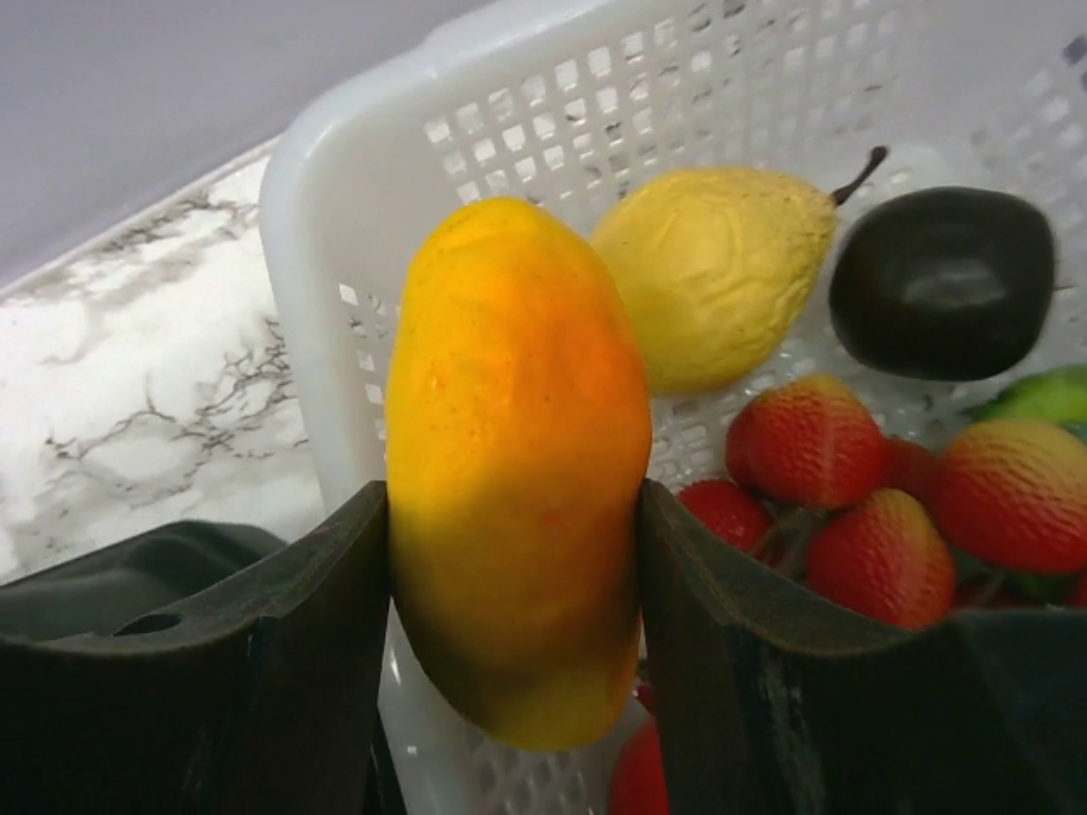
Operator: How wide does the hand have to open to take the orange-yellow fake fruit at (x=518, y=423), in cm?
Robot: approximately 5.1 cm
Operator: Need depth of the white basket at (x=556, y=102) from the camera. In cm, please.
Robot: approximately 20.2 cm
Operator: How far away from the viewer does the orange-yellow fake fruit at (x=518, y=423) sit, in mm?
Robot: approximately 117 mm
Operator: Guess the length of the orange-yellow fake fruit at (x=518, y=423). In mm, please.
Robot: approximately 109 mm
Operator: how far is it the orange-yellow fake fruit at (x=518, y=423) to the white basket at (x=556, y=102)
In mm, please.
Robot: approximately 129 mm
